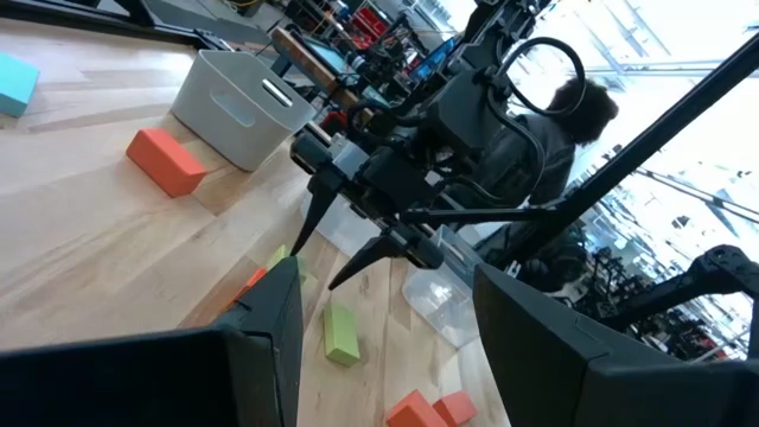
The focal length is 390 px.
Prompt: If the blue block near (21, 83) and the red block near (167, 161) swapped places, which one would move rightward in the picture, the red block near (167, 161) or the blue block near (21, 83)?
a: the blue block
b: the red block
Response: a

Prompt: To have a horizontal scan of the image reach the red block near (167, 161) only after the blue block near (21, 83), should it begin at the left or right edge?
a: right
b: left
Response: b

